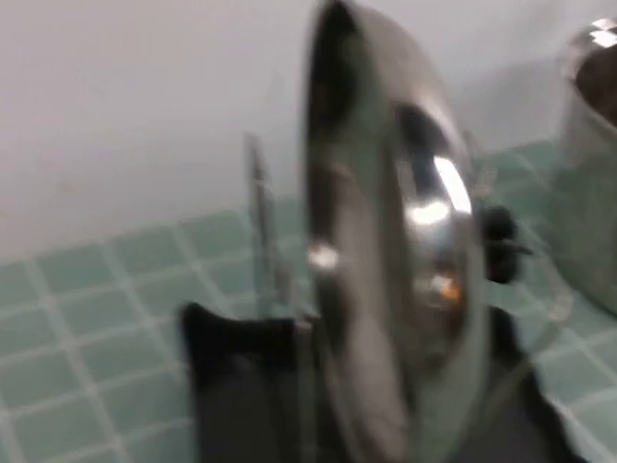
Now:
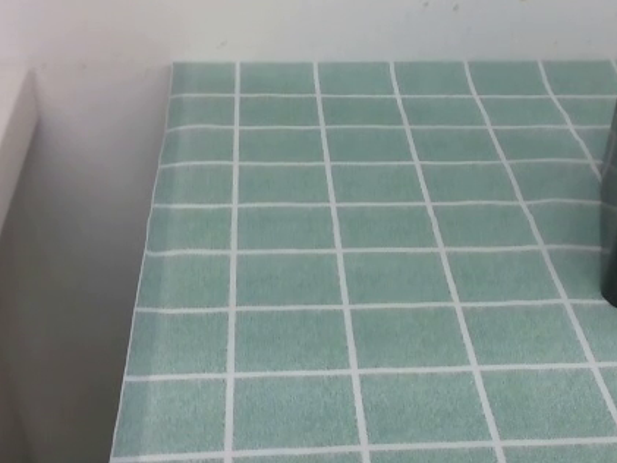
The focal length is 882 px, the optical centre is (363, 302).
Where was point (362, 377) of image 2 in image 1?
out of view
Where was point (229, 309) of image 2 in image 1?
out of view
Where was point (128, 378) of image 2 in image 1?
out of view
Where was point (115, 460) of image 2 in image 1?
out of view
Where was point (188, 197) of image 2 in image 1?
out of view
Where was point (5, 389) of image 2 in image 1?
out of view
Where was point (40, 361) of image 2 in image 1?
out of view
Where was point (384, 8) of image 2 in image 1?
out of view
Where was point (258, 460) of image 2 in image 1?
out of view
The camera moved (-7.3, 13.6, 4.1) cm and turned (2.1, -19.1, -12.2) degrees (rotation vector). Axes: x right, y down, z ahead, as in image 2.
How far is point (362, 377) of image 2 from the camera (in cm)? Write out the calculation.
In image 1: out of view, so can't triangulate
Depth ≈ 36.2 cm
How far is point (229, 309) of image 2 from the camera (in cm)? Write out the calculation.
In image 1: out of view, so can't triangulate
Depth ≈ 39.0 cm
